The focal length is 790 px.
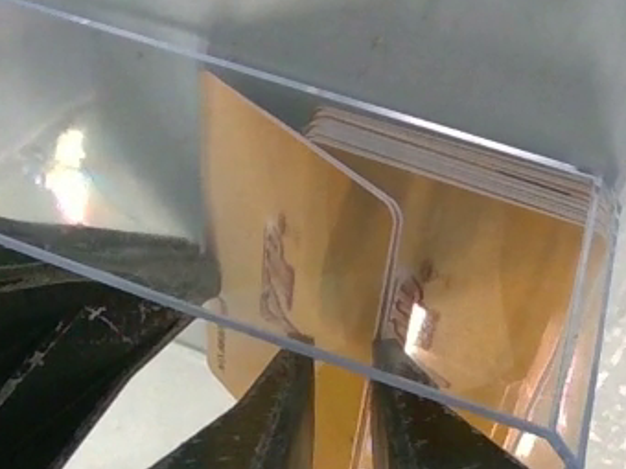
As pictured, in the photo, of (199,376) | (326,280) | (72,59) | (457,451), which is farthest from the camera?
(199,376)

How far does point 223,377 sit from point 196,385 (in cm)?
1.8

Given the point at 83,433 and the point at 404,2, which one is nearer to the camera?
the point at 404,2

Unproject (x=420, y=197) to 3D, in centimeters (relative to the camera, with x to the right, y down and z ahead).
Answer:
(2.0, -0.7, 14.3)

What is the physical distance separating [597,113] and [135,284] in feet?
0.29

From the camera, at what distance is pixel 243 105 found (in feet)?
0.50

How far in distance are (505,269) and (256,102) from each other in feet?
0.19

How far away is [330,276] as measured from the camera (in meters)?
0.15

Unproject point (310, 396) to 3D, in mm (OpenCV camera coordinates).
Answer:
(0, 26, 126)

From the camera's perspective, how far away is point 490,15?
5.13 inches

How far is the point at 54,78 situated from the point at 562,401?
0.415 feet

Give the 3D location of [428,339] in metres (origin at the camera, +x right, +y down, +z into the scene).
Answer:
(0.022, 0.020, 0.147)

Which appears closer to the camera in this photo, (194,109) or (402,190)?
(402,190)

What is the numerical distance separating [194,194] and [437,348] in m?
0.07

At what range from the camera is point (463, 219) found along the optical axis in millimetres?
141

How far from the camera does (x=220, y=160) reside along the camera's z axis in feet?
0.54

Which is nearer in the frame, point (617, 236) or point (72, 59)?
point (617, 236)

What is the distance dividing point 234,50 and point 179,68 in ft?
0.05

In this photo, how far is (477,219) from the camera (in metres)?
0.14

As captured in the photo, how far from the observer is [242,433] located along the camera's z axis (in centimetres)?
9.8

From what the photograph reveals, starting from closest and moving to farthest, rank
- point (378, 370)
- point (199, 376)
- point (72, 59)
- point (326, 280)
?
point (378, 370) → point (326, 280) → point (72, 59) → point (199, 376)

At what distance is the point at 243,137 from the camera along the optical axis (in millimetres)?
156

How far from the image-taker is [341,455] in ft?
0.56
